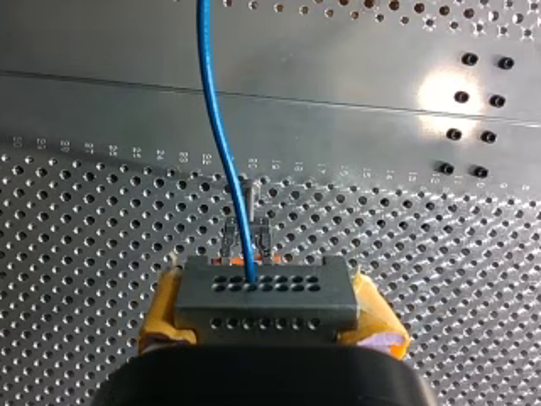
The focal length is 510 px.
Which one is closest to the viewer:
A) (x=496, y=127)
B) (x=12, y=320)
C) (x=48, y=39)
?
(x=48, y=39)

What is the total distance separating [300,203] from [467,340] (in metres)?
0.215

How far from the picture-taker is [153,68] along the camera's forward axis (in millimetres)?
415

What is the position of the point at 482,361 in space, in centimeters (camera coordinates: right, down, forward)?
(20.8, 15.5, 50.1)

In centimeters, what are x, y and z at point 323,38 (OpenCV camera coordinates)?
(4.2, -13.2, 41.3)

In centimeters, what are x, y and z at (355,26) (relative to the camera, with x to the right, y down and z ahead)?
(6.8, -14.0, 41.1)

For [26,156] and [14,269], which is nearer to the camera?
[26,156]

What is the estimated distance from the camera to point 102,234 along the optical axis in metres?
0.454

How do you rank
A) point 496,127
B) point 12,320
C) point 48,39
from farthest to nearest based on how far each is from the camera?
point 12,320, point 496,127, point 48,39

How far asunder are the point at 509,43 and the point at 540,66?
0.033 metres

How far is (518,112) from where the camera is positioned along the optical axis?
43.4cm

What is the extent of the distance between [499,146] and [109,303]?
0.377 m

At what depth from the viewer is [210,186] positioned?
0.444 m

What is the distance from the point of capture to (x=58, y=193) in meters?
0.441

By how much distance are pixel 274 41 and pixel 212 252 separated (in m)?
0.190

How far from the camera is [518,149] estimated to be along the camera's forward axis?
44.4 centimetres

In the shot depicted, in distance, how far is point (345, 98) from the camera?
0.427 meters

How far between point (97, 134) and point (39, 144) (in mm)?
50

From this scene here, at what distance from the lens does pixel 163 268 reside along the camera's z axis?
46.5 centimetres

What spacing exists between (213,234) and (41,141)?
165 mm

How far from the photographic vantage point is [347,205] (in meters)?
0.453

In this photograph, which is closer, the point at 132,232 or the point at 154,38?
the point at 154,38

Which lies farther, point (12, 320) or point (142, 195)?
point (12, 320)
